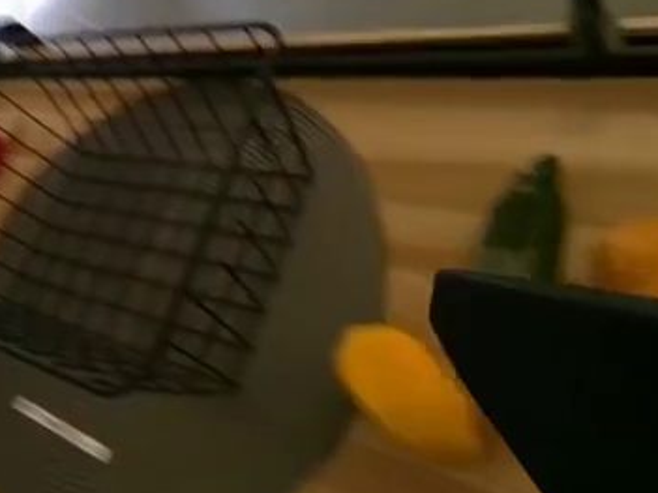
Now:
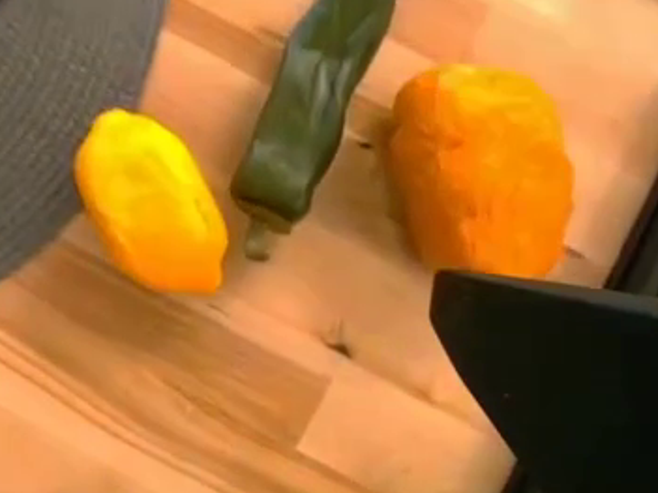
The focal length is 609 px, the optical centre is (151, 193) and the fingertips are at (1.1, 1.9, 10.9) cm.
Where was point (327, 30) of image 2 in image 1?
[500, 232]
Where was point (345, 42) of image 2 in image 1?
[524, 235]
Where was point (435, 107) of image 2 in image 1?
[609, 257]
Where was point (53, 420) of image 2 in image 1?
out of view
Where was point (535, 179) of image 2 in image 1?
out of view
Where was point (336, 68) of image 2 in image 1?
[522, 255]
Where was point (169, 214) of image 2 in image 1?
[409, 387]
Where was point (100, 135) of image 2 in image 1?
[348, 344]
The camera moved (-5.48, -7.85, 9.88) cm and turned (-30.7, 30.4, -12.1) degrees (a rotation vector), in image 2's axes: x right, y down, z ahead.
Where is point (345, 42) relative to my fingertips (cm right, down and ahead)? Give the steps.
Same point in image 1: (524, 235)
Lens distortion: small
Without the rotation = (524, 235) rotated by (30.7, -30.4, 12.1) degrees = (191, -56)
Parallax in x = 191 - 345 = -154 px
Pixels from centre = 191 - 151 = 40 px
Depth = (focal length * move right - pixels from centre * move ahead) / parallax = (609 * (-5.48) - 40 * 9.88) / (-154) = (-3337.32 - 395.2) / (-154) = -3732.52 / (-154) = 24.2 cm
Right of the camera = (x - centre x) * depth / focal length = (345 - 151) * 24.2 / 609 = 7.7 cm
Down from the camera = (y - centre y) * depth / focal length = (42 - 193) * 24.2 / 609 = -6.0 cm
From the fingertips = (right, down, depth) - fingertips = (7.7, -6.0, 24.2) - (1.1, 1.9, 10.9) = (6.6, -7.9, 13.3) cm
Is that point where the fingertips would close? no
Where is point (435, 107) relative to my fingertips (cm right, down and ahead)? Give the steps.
Same point in image 1: (609, 257)
Lens distortion: small
Without the rotation = (609, 257) rotated by (30.7, -30.4, 12.1) degrees = (243, -17)
Parallax in x = 243 - 435 = -192 px
Pixels from centre = 243 - 151 = 92 px
Depth = (focal length * move right - pixels from centre * move ahead) / parallax = (609 * (-5.48) - 92 * 9.88) / (-192) = (-3337.32 - 908.96) / (-192) = -4246.28 / (-192) = 22.1 cm
Right of the camera = (x - centre x) * depth / focal length = (435 - 151) * 22.1 / 609 = 10.3 cm
Down from the camera = (y - centre y) * depth / focal length = (107 - 193) * 22.1 / 609 = -3.1 cm
From the fingertips = (right, down, depth) - fingertips = (10.3, -3.1, 22.1) - (1.1, 1.9, 10.9) = (9.2, -5.0, 11.2) cm
Is that point where the fingertips would close? no
